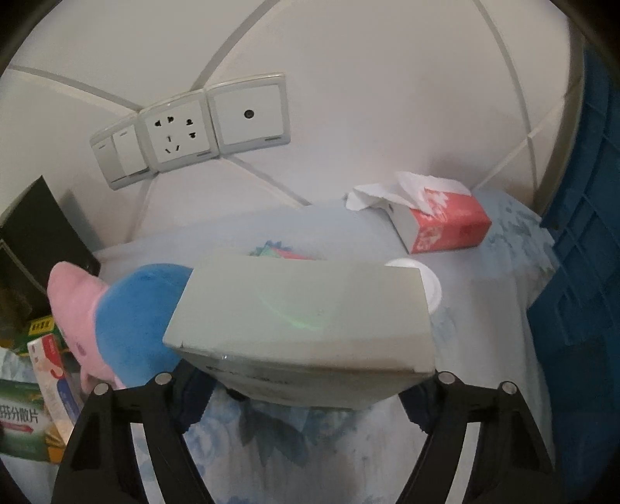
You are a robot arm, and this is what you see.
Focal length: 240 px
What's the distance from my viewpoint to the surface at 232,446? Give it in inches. 5.6 in from the camera.
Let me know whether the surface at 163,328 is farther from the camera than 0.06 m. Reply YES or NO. YES.
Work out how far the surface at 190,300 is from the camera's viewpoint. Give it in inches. It's about 2.7 in away.
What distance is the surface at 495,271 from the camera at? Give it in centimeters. It's roughly 22.9 cm from the lens.
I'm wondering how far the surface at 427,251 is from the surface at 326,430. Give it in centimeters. They're about 21.5 cm apart.
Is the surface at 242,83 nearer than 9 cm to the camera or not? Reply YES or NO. NO.
